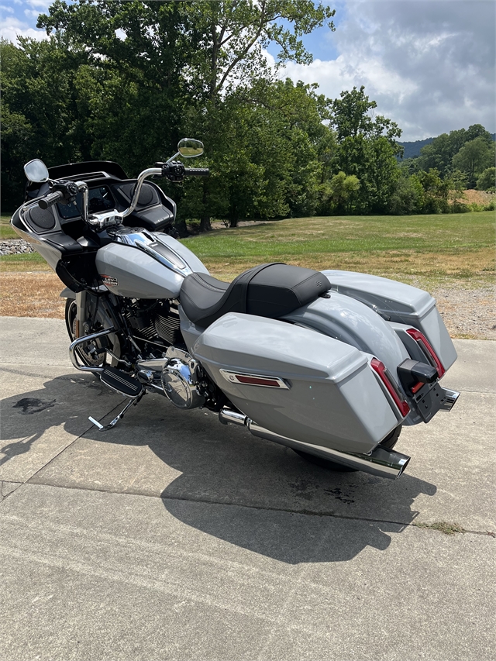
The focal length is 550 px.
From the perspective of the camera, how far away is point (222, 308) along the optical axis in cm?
299

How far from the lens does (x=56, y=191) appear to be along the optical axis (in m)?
3.44

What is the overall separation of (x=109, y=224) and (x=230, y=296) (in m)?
1.35

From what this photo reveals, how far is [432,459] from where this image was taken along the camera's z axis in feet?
10.5

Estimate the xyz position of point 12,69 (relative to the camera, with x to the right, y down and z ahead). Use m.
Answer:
(-16.59, -18.36, 38.75)

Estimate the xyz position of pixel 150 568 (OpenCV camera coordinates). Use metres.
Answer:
(-0.41, 1.01, 2.35)

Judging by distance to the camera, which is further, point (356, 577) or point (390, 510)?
point (390, 510)

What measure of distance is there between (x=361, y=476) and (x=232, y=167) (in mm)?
23052

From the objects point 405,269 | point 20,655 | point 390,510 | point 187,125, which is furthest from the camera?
point 187,125

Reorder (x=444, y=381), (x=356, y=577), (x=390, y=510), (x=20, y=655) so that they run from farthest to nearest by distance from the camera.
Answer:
1. (x=444, y=381)
2. (x=390, y=510)
3. (x=356, y=577)
4. (x=20, y=655)

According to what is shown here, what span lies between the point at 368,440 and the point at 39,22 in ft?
126

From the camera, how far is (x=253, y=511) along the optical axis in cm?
274

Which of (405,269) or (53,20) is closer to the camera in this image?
(405,269)

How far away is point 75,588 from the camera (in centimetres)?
224

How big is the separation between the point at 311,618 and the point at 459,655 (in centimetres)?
52

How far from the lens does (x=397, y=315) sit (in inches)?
117

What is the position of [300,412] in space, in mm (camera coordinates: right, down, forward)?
(232, 364, 2445)

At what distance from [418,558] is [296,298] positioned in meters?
1.30

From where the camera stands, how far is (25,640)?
1984 millimetres

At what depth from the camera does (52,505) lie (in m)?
2.82

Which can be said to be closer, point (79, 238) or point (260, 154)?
point (79, 238)

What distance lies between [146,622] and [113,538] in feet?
1.83

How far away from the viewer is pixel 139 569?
234cm
